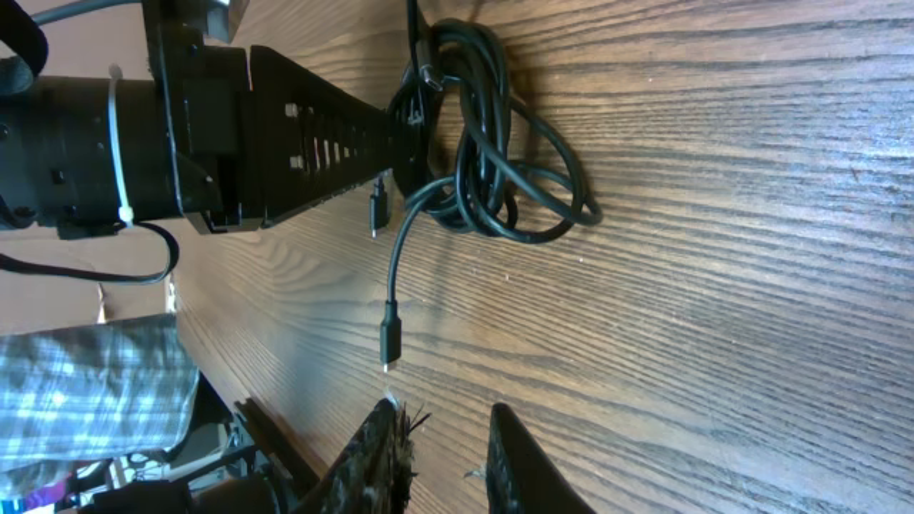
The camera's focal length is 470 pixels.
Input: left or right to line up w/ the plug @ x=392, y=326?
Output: left
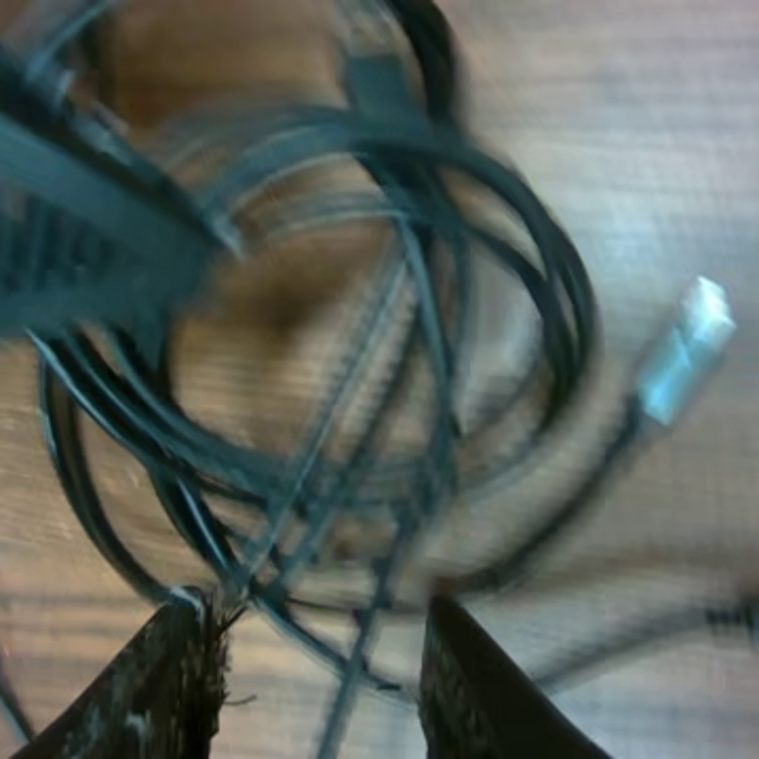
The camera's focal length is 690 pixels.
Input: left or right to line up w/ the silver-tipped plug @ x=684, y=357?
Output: right
